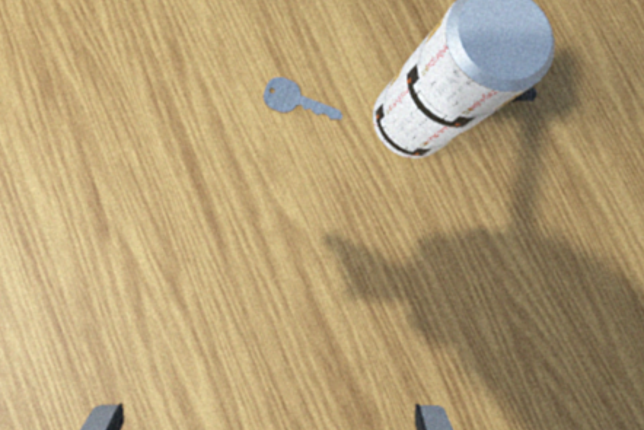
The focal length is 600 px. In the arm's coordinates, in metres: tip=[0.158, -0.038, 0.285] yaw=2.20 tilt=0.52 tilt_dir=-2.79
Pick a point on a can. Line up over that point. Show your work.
Can: pixel (465, 70)
Going straight down, the gripper lands at: (235, 351)
Offset right in the image: about 0.095 m
Offset up in the image: about 0.129 m
Image right, in the arm's axes = (cos(yaw), sin(yaw)) = (cos(2.20), sin(2.20)) = (-0.589, 0.808)
Image up, in the arm's axes = (-sin(yaw), cos(yaw)) = (-0.808, -0.589)
Move = offset right * image right + offset up * image up = 0.095 * (-0.589, 0.808) + 0.129 * (-0.808, -0.589) = (-0.160, 0.001) m
Goal = tip + move = (0.158, -0.038) + (-0.160, 0.001) = (-0.002, -0.037) m
Distance to move = sqrt((-0.160)^2 + 0.001^2) = 0.160 m
Lined up before the move (within 0.02 m)? 0.160 >= 0.02, so no
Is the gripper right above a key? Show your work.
Key: pixel (293, 98)
Going straight down, the gripper lands at: (235, 351)
Offset right in the image: about 0.035 m
Offset up in the image: about 0.158 m
Image right, in the arm's axes = (cos(yaw), sin(yaw)) = (cos(2.20), sin(2.20)) = (-0.589, 0.808)
Image up, in the arm's axes = (-sin(yaw), cos(yaw)) = (-0.808, -0.589)
Move = offset right * image right + offset up * image up = 0.035 * (-0.589, 0.808) + 0.158 * (-0.808, -0.589) = (-0.148, -0.065) m
Goal = tip + move = (0.158, -0.038) + (-0.148, -0.065) = (0.010, -0.103) m
Distance to move = sqrt((-0.148)^2 + (-0.065)^2) = 0.162 m
Lined up (within 0.02 m)? 0.162 >= 0.02, so no
